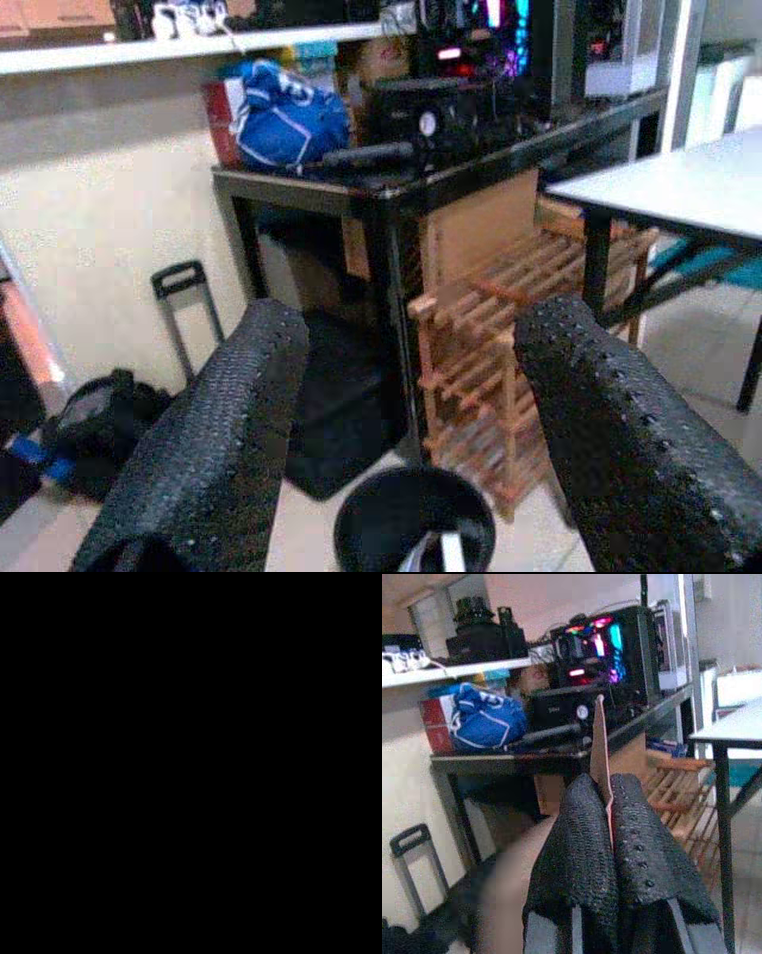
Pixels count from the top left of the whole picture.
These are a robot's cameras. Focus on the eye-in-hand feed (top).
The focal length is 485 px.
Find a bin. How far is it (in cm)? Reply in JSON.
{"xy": [412, 526], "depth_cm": 85.7}
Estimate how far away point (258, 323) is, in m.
0.089
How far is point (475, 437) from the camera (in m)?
0.987
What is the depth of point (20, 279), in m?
1.095
